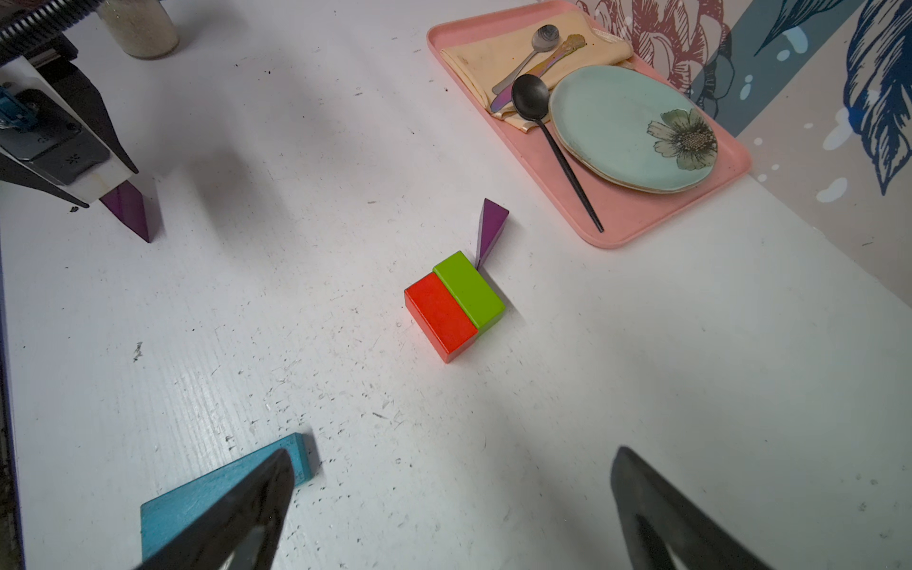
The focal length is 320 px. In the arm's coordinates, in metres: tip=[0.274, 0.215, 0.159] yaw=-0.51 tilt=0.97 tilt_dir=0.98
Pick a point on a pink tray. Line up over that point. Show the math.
Pink tray: pixel (628, 210)
Spot straight below the gripper: (428, 468)
Error right in the image ≈ 0.203 m
Error up in the image ≈ 0.228 m
Image right, in the arm's axes = (cos(yaw), sin(yaw)) = (cos(-0.51), sin(-0.51)) = (0.873, -0.488)
Image up, in the arm's axes = (-sin(yaw), cos(yaw)) = (0.488, 0.873)
Move = error right · image right + error up · image up = 0.203 · (0.873, -0.488) + 0.228 · (0.488, 0.873) = (0.288, 0.100) m
Goal = tip + move = (0.274, 0.215) + (0.288, 0.100) = (0.562, 0.315) m
Length of the move = √(0.288² + 0.100²) = 0.305 m
Lined up before moving (within 0.02 m)? 0.305 ≥ 0.02, so no
